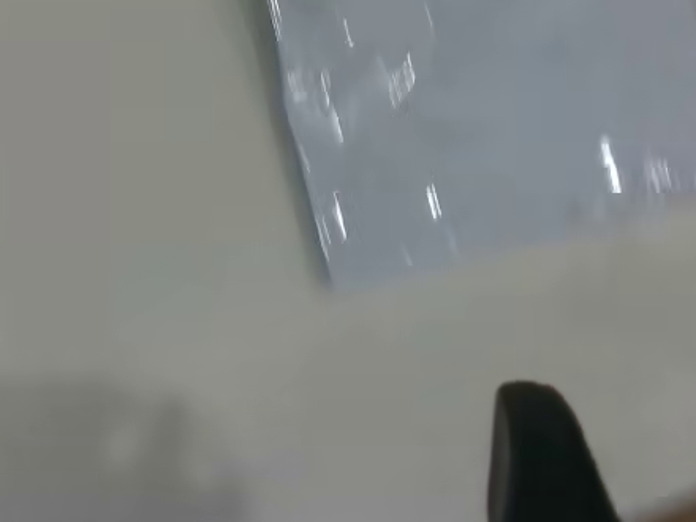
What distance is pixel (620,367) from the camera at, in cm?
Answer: 63.7
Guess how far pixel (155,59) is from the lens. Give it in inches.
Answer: 23.5
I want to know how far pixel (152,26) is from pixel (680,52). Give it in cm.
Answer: 36.1
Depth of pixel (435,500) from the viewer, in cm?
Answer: 60.0
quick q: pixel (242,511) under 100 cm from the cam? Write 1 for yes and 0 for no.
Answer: 1
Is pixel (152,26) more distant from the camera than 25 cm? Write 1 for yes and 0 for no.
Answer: 1
